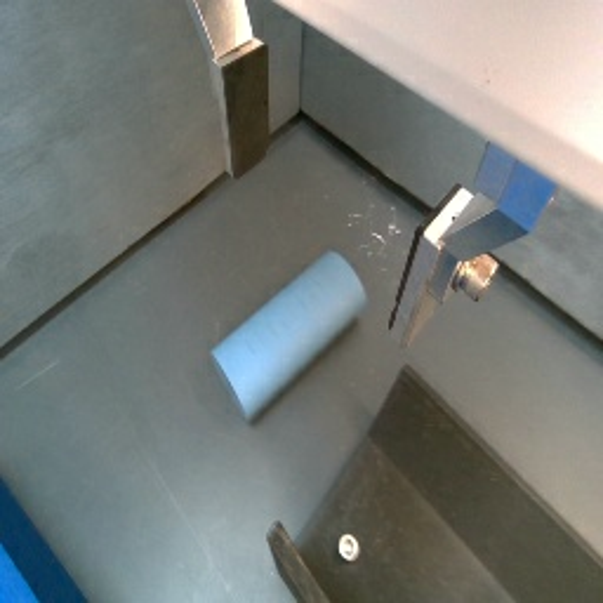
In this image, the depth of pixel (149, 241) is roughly 30.4 cm.
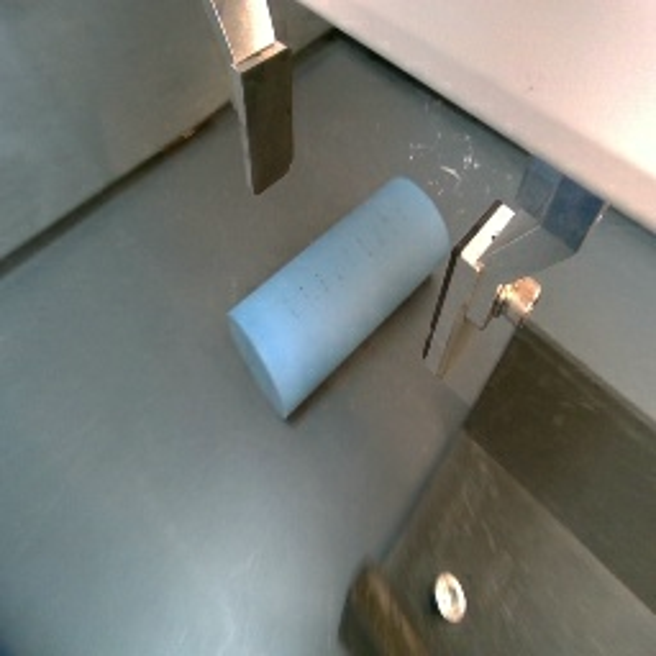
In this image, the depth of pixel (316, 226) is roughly 22.2 cm.
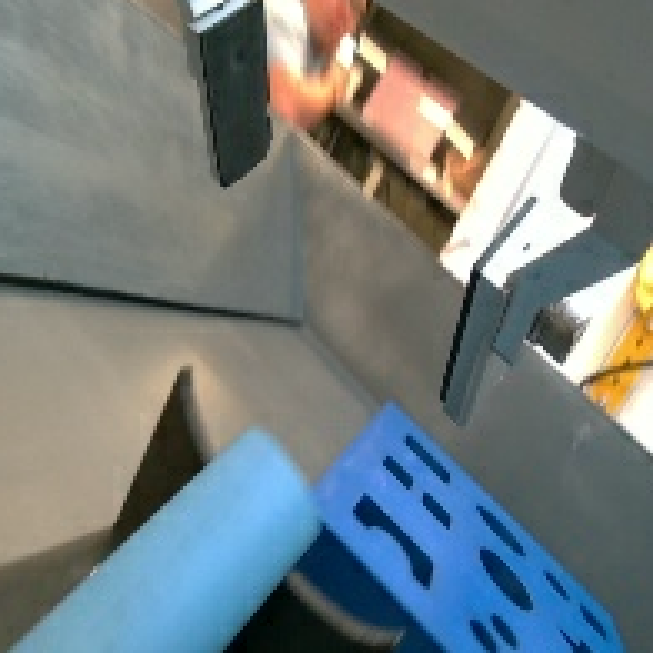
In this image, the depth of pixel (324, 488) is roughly 28.4 cm.
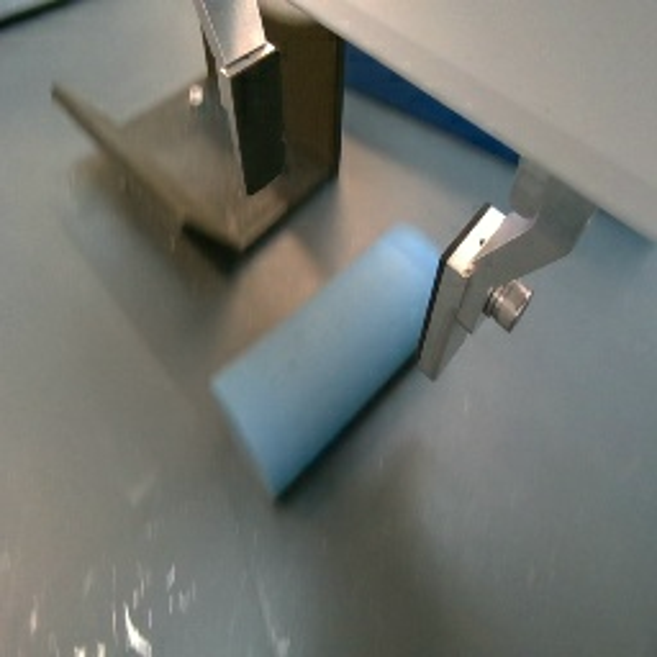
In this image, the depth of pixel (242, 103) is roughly 14.6 cm.
